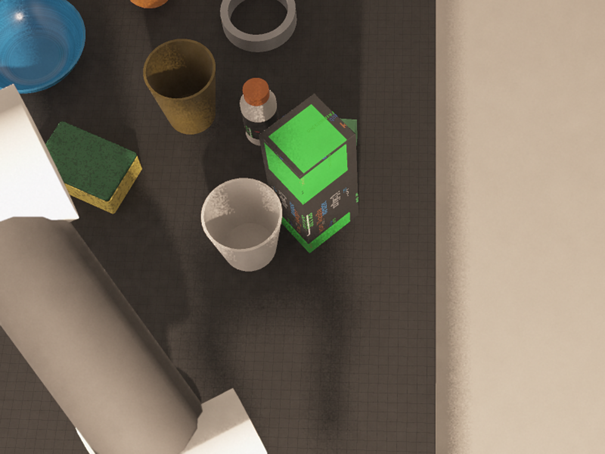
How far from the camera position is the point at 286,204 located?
1260 mm

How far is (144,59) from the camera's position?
1443 millimetres

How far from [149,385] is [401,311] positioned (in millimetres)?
655

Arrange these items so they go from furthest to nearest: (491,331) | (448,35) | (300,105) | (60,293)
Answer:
(448,35), (491,331), (300,105), (60,293)

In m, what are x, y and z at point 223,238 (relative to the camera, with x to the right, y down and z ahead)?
(-0.091, 0.014, 1.317)

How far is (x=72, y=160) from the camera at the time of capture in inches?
52.85

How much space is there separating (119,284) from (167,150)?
17.9 centimetres

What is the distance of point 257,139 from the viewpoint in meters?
1.368

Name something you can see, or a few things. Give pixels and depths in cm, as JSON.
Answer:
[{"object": "bottle", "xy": [258, 108], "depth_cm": 131.2}, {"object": "box", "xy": [312, 171], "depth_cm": 115.5}]

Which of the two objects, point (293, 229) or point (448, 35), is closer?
point (293, 229)

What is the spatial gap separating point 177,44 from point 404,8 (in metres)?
0.307

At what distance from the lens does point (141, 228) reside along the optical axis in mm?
1344

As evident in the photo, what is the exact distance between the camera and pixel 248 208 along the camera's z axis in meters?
1.309

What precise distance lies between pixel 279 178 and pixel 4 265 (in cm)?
59.1

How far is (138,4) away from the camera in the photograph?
144.8cm

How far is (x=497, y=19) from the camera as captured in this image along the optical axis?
237.2cm

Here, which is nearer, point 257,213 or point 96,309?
point 96,309

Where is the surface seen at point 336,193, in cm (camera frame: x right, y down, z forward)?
(3.7, -3.7, 124.1)
